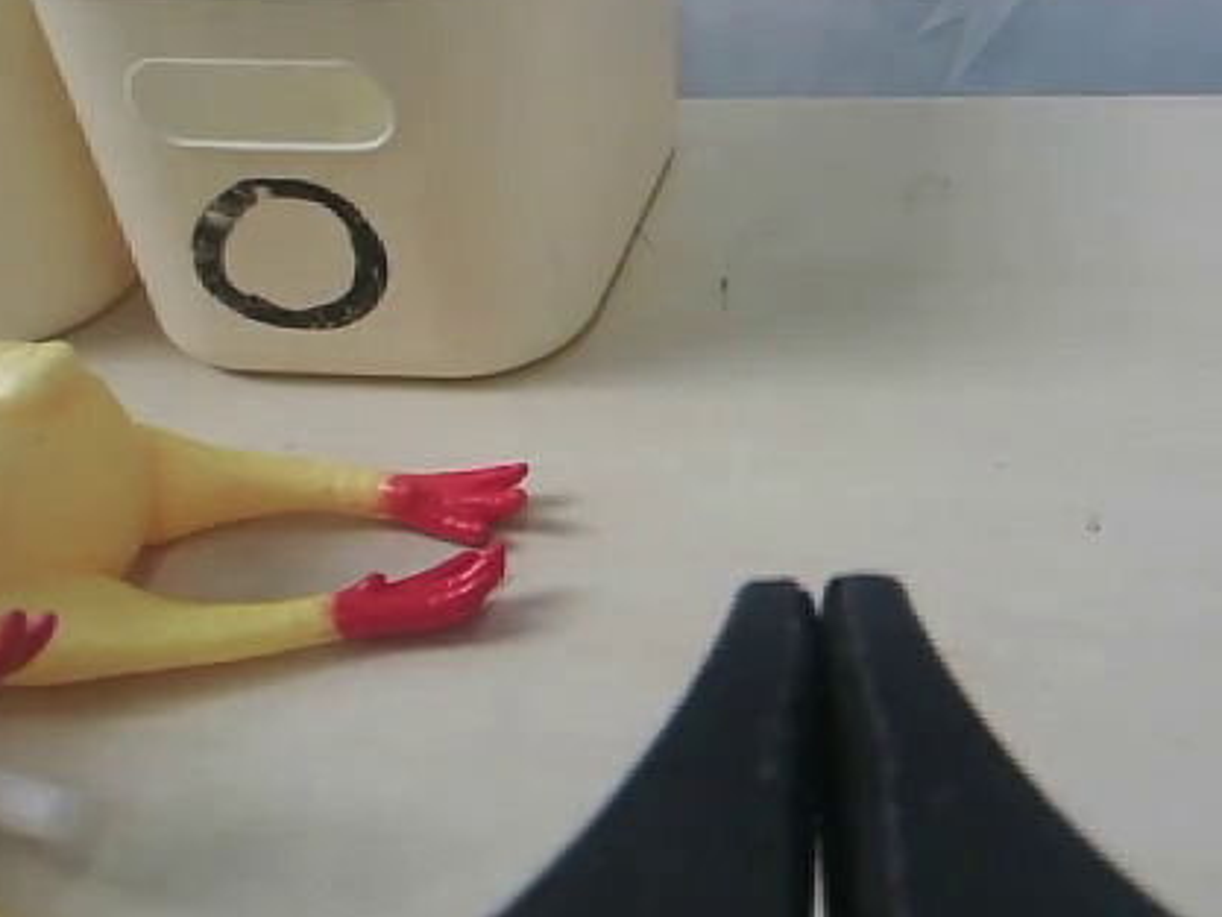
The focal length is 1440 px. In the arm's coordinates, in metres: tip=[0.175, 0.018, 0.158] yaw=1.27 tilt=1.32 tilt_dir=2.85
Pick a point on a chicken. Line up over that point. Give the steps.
Chicken: pixel (33, 490)
Spot straight below the gripper: below the picture
Error right in the picture ≈ -0.196 m
Error up in the picture ≈ 0.193 m
Picture right, in the arm's axes = (cos(yaw), sin(yaw)) = (cos(1.27), sin(1.27)) = (0.296, 0.955)
Picture up, in the arm's axes = (-sin(yaw), cos(yaw)) = (-0.955, 0.296)
Move = error right × picture right + error up × picture up = -0.196 × (0.296, 0.955) + 0.193 × (-0.955, 0.296) = (-0.242, -0.130) m
Target = tip + move = (0.175, 0.018) + (-0.242, -0.130) = (-0.067, -0.112) m
Length of the move = √((-0.242)² + (-0.130)²) = 0.275 m
Lined up to begin with (within 0.02 m)? 0.275 ≥ 0.02, so no
